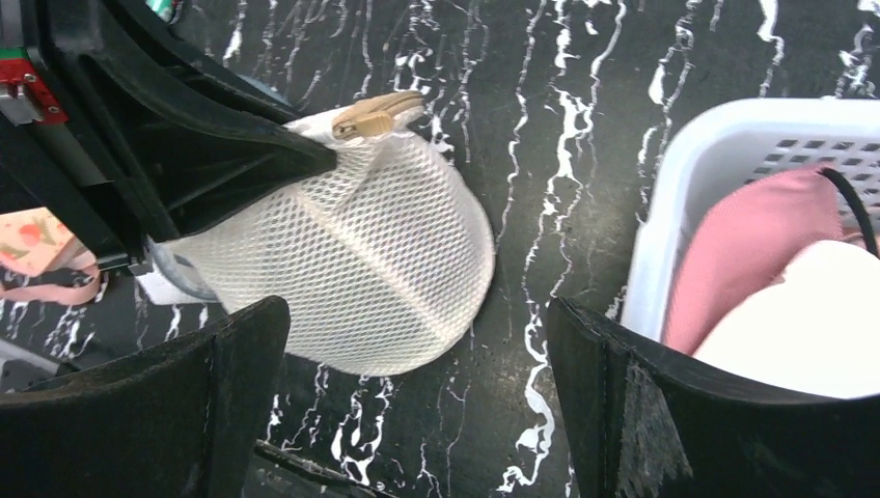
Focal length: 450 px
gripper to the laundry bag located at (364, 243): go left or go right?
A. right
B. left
B. left
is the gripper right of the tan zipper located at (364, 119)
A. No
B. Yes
B. Yes
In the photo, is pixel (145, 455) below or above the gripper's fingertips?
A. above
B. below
B. below
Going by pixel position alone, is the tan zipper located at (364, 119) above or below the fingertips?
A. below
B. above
B. above
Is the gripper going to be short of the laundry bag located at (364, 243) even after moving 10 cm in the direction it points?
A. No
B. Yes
A. No
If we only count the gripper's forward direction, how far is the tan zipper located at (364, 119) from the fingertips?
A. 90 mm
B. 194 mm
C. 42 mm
A. 90 mm
